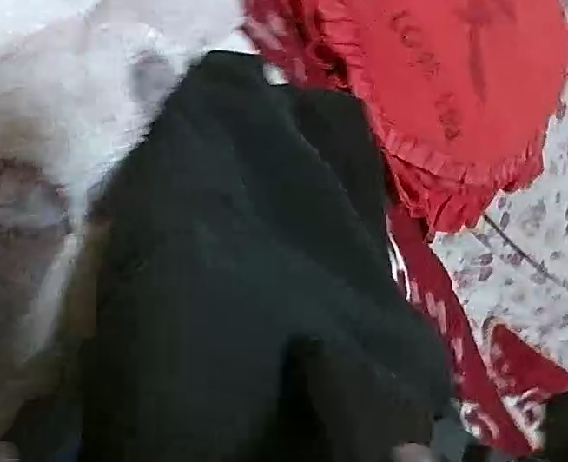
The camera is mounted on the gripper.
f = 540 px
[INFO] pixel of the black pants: (242, 287)
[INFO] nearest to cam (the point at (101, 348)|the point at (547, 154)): the point at (101, 348)
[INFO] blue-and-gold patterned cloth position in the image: no blue-and-gold patterned cloth in this image
